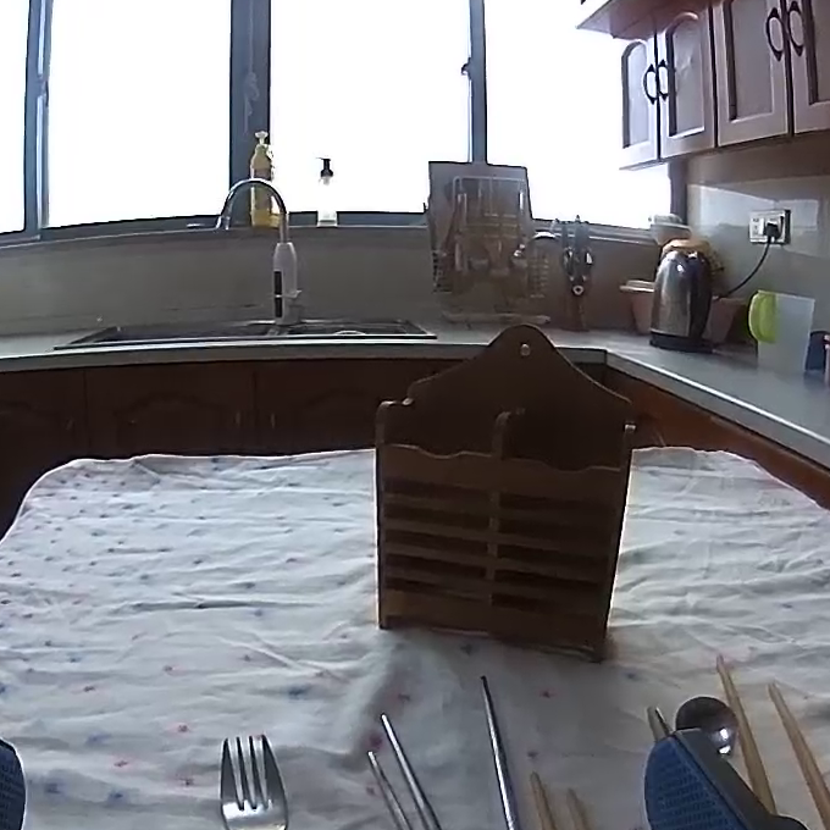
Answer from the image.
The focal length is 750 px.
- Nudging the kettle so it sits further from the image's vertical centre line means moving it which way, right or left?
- right
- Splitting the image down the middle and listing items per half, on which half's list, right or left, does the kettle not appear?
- left
